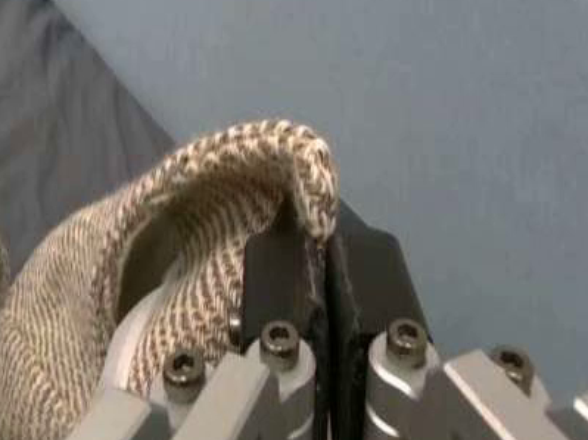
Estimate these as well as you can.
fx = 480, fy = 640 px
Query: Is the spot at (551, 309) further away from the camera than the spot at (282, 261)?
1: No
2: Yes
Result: 2
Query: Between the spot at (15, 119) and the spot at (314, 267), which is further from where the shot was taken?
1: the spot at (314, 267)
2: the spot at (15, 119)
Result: 2
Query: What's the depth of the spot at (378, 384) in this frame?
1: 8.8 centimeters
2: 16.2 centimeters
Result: 1
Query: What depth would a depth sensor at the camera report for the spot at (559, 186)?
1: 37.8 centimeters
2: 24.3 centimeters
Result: 1
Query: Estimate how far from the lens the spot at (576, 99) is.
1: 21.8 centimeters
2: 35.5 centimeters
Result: 2
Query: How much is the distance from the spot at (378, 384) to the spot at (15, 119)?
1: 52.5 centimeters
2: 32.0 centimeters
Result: 1
